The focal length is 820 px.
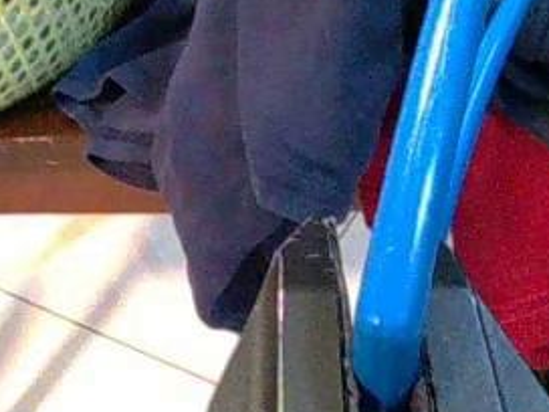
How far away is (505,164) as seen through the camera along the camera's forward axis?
1.028 ft

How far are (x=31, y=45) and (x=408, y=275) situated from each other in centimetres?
35.3

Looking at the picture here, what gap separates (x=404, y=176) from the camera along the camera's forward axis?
80 millimetres

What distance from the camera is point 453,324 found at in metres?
0.08

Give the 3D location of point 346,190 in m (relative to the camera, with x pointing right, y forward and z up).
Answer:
(0.027, 0.315, 0.006)

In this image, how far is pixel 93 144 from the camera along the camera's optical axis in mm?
387

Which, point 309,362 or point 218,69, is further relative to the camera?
point 218,69

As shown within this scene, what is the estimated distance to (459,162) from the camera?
82 mm

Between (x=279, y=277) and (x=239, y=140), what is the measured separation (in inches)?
9.82

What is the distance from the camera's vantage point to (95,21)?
418 millimetres

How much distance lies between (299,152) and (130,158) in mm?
100

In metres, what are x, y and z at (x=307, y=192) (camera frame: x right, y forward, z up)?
(0.013, 0.316, 0.006)

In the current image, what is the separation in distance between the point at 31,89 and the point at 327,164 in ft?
0.60

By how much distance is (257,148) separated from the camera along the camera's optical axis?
0.32 m

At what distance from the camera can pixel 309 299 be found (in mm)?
86

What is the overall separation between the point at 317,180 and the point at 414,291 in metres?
0.24

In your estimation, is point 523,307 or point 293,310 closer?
point 293,310

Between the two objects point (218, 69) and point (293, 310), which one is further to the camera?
point (218, 69)

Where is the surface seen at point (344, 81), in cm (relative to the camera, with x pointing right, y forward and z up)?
(2.6, 30.3, 4.7)

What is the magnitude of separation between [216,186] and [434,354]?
0.881ft

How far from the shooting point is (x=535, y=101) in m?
0.29
